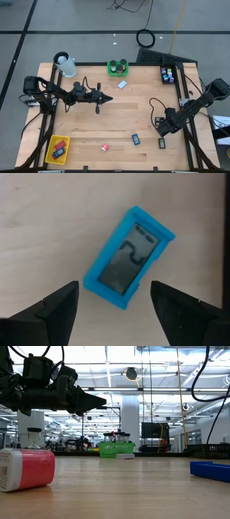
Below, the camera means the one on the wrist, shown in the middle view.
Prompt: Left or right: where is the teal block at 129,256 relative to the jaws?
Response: I'm going with right.

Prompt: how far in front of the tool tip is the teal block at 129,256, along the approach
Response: Around 11 millimeters forward.

